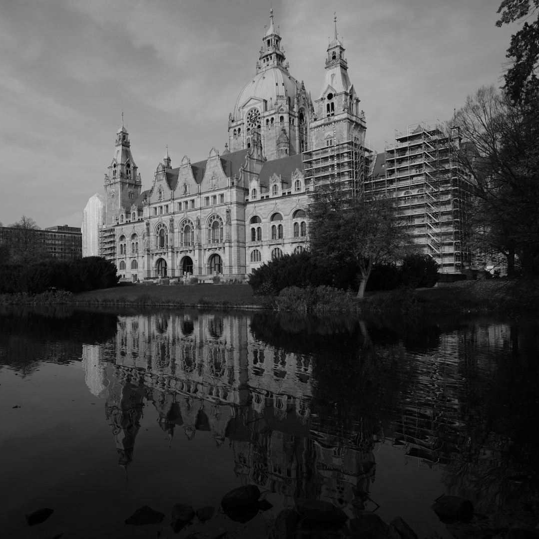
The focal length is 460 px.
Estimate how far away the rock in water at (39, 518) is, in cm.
479.3
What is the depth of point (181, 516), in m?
4.760
